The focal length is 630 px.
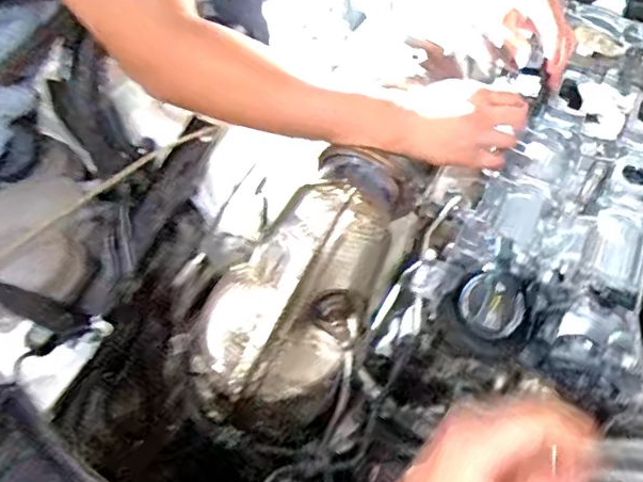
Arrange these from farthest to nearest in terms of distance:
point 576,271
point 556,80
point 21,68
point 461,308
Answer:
1. point 21,68
2. point 556,80
3. point 576,271
4. point 461,308

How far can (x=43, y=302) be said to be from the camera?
0.698 m

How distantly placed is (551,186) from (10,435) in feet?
1.879

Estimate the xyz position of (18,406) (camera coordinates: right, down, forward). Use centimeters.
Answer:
(-27.1, 14.7, 61.2)

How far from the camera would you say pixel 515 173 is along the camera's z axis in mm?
667

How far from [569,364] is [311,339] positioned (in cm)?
24.8

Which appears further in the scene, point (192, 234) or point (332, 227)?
point (192, 234)

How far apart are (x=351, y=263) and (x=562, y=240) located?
8.85 inches

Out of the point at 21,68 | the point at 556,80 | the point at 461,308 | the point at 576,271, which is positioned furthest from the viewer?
the point at 21,68

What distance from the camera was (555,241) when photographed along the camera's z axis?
64.9 centimetres

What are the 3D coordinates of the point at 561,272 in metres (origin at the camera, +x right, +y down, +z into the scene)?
(0.243, 0.032, 0.624)

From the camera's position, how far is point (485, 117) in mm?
627

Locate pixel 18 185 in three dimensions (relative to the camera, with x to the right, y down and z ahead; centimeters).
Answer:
(-33.6, -6.4, 73.1)

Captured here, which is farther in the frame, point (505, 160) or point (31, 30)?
point (31, 30)

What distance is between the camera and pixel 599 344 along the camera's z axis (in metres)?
0.533

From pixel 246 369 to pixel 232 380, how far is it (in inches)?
0.63

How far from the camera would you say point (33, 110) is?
0.798 m

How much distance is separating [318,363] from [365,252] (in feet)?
0.395

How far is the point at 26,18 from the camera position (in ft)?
2.579

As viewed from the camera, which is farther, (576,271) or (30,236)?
(30,236)

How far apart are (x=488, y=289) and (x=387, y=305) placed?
0.858ft

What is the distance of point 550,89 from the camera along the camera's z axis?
708mm

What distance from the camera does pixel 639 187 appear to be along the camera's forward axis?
0.645 metres
